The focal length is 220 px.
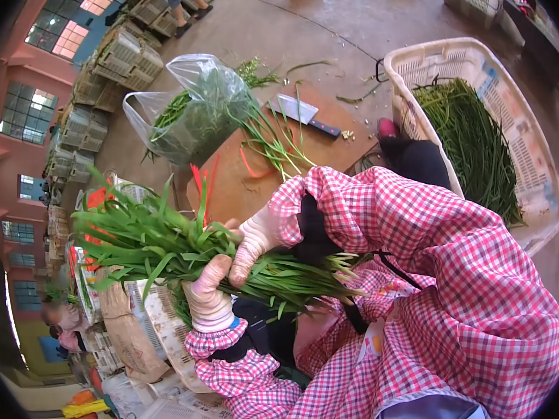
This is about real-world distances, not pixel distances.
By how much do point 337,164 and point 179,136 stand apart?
697 millimetres

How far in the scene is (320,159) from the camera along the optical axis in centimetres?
58.5

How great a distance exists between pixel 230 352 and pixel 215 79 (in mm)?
895

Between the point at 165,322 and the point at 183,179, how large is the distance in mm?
919

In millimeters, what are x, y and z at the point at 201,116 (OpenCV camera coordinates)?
(-334, -399, 818)

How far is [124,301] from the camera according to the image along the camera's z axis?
0.90 m

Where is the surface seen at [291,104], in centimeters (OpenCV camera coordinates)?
(3.9, -34.6, 64.7)

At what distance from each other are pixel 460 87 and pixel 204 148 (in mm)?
1134

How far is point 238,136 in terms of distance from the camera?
0.73m

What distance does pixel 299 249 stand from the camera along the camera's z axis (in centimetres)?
32.4

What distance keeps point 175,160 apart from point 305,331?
95.9 centimetres

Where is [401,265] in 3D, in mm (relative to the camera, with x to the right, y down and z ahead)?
(152, 71, 230)

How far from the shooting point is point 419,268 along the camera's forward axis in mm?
217

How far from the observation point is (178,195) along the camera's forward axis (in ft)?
4.28

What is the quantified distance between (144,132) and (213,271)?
3.317 feet

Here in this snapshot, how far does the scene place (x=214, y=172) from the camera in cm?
75.3

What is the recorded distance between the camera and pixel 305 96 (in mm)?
650

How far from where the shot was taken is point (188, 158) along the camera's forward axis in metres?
0.96
